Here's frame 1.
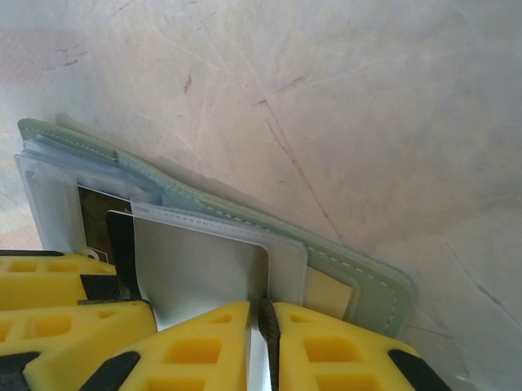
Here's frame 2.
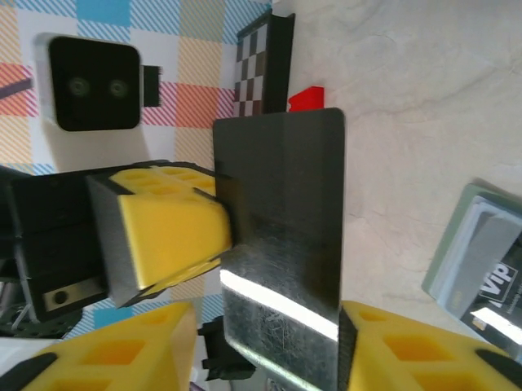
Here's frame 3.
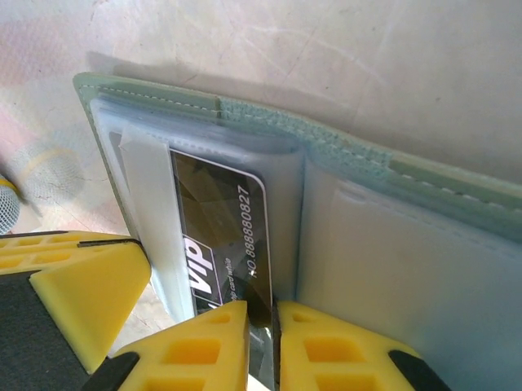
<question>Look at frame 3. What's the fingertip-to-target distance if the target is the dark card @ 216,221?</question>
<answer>3.4 cm</answer>
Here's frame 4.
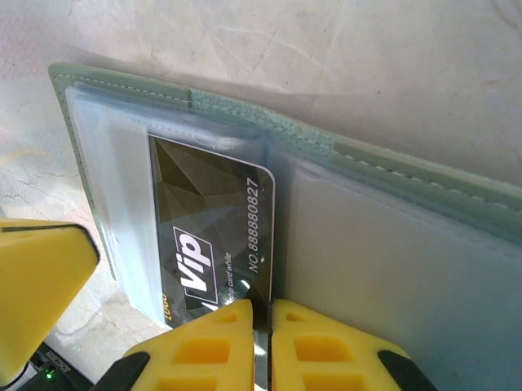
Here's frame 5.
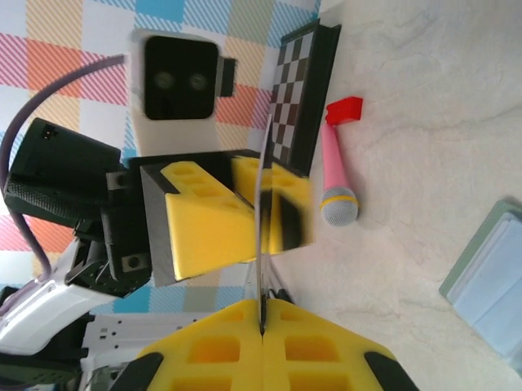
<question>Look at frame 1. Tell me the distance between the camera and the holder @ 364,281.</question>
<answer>7.4 cm</answer>
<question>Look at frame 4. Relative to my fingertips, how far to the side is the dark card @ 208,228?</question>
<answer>left 1.5 cm</answer>
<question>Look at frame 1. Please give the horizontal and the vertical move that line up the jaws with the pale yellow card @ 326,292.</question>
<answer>right 1.6 cm / up 1.6 cm</answer>
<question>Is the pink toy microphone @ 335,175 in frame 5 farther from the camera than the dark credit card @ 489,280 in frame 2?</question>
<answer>yes</answer>
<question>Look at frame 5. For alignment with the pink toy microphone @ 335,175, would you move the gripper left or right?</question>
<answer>right</answer>
